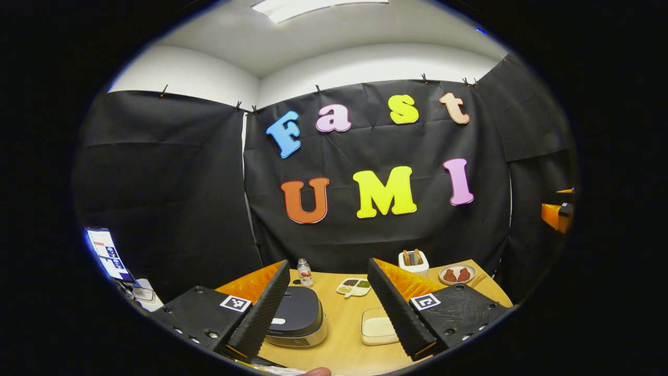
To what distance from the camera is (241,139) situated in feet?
3.494

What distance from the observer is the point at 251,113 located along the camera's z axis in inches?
45.39

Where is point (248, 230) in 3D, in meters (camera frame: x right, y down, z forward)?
(-0.582, 0.331, 1.040)

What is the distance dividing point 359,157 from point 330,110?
1.455 feet

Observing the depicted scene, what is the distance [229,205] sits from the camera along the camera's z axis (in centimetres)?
94.2

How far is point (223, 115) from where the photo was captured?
90.6cm

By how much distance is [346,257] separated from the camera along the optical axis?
870 millimetres

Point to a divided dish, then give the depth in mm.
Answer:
[353,285], 645 mm

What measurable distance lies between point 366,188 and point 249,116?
114.4 centimetres

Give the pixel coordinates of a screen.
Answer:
[107, 253]

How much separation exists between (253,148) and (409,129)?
1.070 metres

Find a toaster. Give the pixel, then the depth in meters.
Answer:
(414, 261), 0.558 meters

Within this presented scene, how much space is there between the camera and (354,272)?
850mm

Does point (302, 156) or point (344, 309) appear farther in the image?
point (302, 156)

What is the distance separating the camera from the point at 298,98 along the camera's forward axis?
3.580ft

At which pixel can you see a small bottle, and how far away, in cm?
(303, 272), 67.5 cm

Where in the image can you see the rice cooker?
[296,317]

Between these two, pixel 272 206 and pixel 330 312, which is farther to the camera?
pixel 272 206

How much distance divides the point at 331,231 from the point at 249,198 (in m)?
0.622

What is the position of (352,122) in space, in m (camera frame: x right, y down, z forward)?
(0.130, -0.472, 0.958)

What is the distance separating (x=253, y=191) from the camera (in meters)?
1.063

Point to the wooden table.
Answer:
(342, 347)

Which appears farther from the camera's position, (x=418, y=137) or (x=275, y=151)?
(x=275, y=151)
